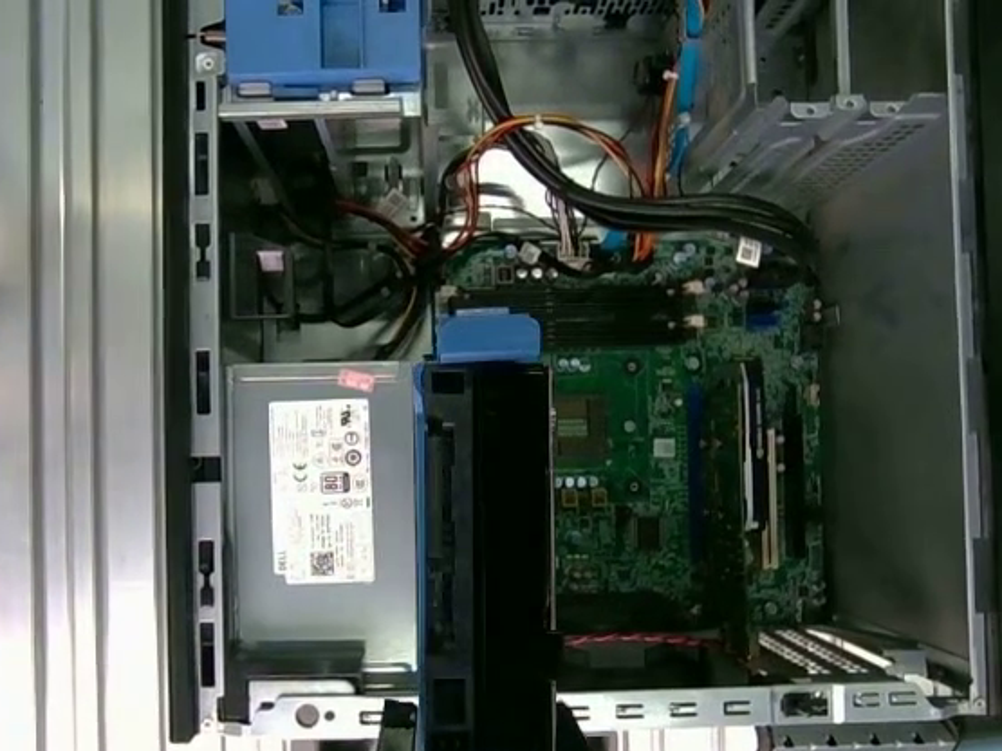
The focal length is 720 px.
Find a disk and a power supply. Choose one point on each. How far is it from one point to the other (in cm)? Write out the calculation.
Disk: at (488, 560), depth ≈ 13.0 cm
Power supply: at (316, 506), depth ≈ 30.3 cm
Gap in the image plane ≈ 6.2 cm
Depth gap = 30.3 - 13.0 = 17.3 cm
Total distance = sqrt(gap in the image plane^2 + depth gap^2) = sqrt(6.2^2 + 17.3^2) = 18.4 cm
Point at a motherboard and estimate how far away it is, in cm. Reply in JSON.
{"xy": [659, 472], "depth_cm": 44.4}
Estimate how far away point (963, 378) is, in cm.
29.9
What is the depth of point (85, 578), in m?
0.458
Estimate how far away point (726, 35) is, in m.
0.346
